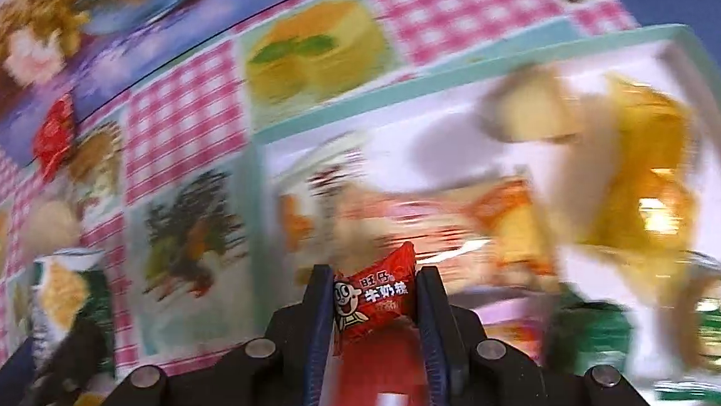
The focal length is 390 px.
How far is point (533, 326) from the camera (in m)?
0.146
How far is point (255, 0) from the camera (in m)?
0.306
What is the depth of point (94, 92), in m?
0.320
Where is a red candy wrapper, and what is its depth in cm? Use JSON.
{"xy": [373, 297], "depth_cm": 11.4}
